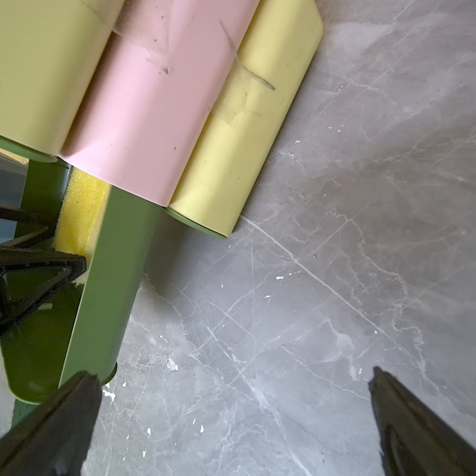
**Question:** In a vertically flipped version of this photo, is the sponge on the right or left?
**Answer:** left

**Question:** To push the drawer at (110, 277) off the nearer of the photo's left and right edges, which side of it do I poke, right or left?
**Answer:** right

